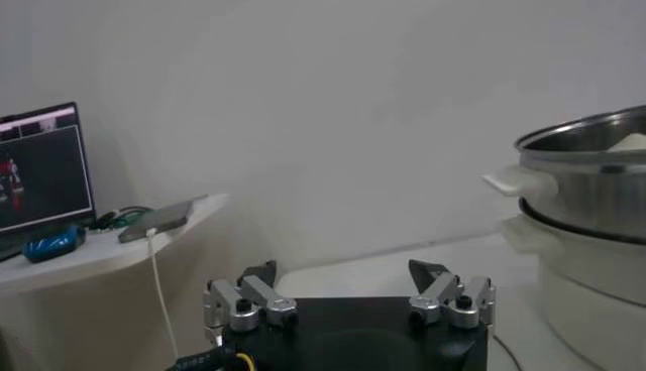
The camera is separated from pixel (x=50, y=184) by 68.7 cm.
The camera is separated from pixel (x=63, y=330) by 87.2 cm.
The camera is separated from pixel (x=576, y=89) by 61.3 cm.
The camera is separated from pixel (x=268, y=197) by 73.3 cm.
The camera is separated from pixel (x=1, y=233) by 68.7 cm.
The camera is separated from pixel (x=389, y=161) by 68.4 cm.
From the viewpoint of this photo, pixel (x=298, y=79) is 67.7 cm away.
